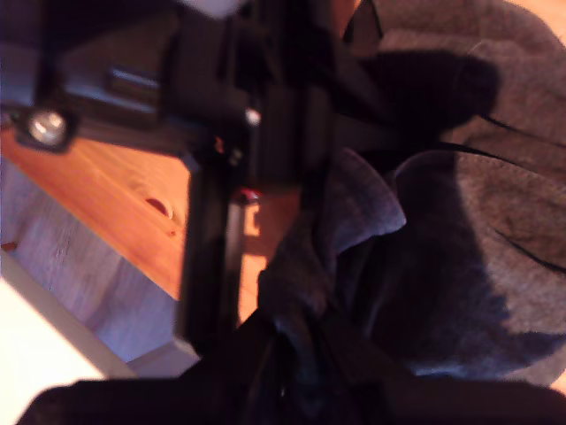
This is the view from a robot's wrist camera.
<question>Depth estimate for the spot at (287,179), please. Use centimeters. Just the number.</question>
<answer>11.7</answer>
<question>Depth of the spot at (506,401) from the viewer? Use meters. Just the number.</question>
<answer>0.053</answer>
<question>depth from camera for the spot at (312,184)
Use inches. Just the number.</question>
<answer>4.7</answer>
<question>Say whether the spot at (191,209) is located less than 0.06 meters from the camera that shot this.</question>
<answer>no</answer>
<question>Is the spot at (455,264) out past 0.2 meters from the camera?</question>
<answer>no</answer>
